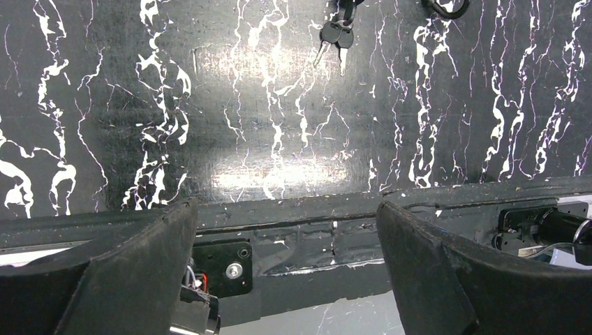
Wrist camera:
Is the spot at pixel (87, 230) nearer than 70cm to the camera or not?
Answer:
Yes
Pick the farther one: the spot at pixel (145, 258) or the spot at pixel (522, 179).
Answer:
That would be the spot at pixel (522, 179).
Is the spot at pixel (415, 80) less than 18cm away from where the picture was taken?
Answer:
No
Between the spot at pixel (133, 127) and the spot at pixel (87, 230), how far is it?
Answer:
Roughly 12.0cm in a straight line.
